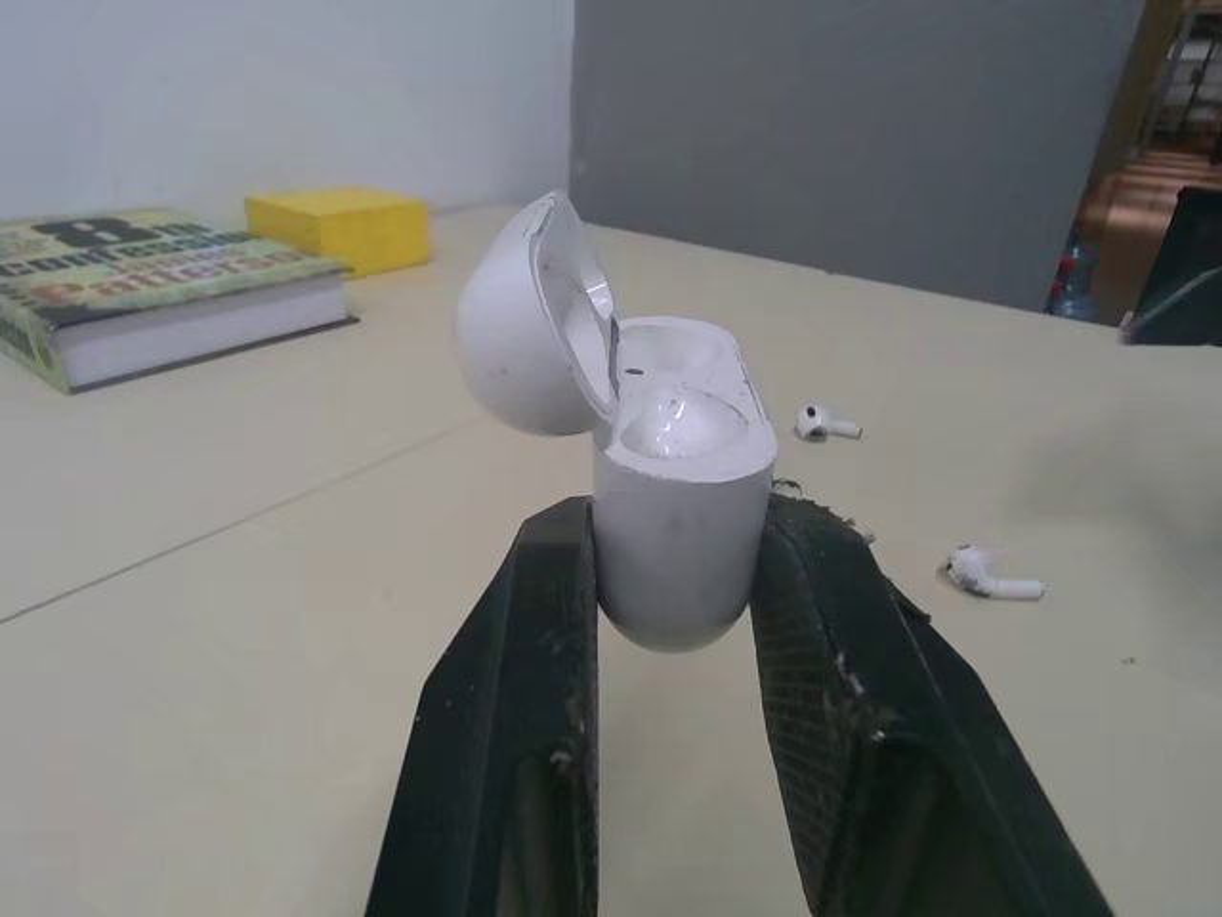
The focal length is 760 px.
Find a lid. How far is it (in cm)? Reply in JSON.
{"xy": [537, 310], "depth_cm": 7.1}
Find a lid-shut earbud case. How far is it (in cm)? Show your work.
Position in the image: (659, 390)
Edge pixels: (514, 219), (746, 601)
Size in the image = √((746 − 514)² + (601 − 219)²) = 447 px
True size ≈ 5.0 cm
Depth = focal length × true size / size in the image = 760 × 5.0 / 447 = 8.5 cm
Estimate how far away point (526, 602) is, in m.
0.072
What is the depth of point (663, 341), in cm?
10.5
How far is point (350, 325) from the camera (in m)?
0.478
